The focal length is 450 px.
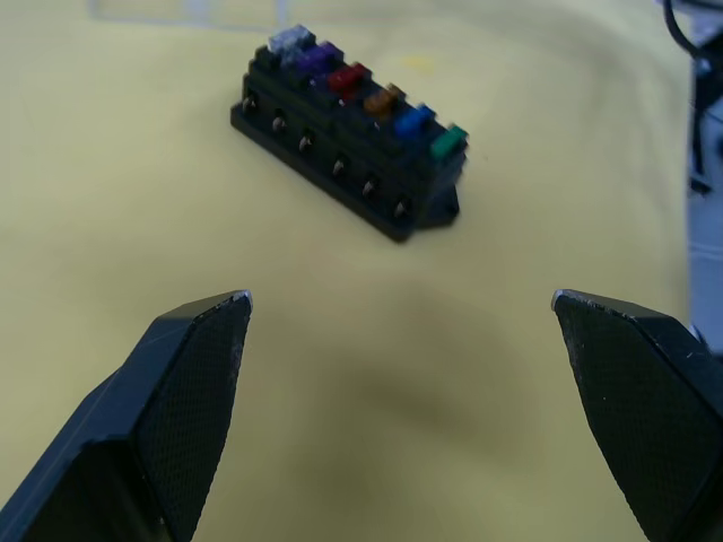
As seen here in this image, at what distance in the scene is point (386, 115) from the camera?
18.2 centimetres

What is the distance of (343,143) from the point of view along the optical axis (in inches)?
7.17

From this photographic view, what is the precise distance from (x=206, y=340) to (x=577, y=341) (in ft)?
0.24

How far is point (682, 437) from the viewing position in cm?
6.2

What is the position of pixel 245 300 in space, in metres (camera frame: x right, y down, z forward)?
(-0.025, 0.007, 0.099)

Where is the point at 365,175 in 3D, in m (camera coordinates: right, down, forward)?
(0.002, -0.040, 0.185)

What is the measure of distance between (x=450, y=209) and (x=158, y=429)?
0.533 feet

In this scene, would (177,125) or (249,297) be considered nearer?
(249,297)

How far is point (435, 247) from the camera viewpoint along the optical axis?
0.20 m

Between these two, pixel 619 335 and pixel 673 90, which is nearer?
pixel 619 335

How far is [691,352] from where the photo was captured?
0.218ft

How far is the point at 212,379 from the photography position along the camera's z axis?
0.257 feet

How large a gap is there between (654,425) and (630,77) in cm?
34.6

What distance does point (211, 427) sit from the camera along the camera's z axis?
0.08 metres

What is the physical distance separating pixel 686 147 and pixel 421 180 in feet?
0.77

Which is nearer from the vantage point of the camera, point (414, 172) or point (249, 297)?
point (249, 297)

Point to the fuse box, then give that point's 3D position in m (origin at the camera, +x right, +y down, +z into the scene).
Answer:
(345,142), at (-0.006, -0.052, 0.181)

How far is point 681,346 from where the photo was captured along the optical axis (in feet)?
0.22
